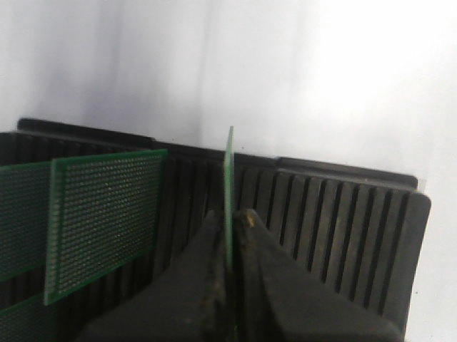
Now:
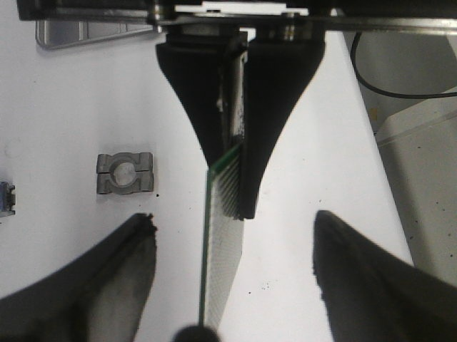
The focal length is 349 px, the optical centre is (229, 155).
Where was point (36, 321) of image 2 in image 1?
on the gripper
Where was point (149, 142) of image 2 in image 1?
out of view
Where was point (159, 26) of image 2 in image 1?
moved
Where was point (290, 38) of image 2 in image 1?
moved
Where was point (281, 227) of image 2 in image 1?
out of view
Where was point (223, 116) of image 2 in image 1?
moved
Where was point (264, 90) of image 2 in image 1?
moved
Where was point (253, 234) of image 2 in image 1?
out of view
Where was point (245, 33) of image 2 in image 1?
moved
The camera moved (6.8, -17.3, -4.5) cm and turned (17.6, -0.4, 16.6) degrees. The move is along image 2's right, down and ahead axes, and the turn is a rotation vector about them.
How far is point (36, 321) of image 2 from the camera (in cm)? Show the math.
Same point in image 1: it moves with the camera, so can't triangulate
Depth ≈ 6.0 cm
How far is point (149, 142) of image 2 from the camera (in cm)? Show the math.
Same point in image 1: out of view, so can't triangulate
Depth ≈ 35.1 cm
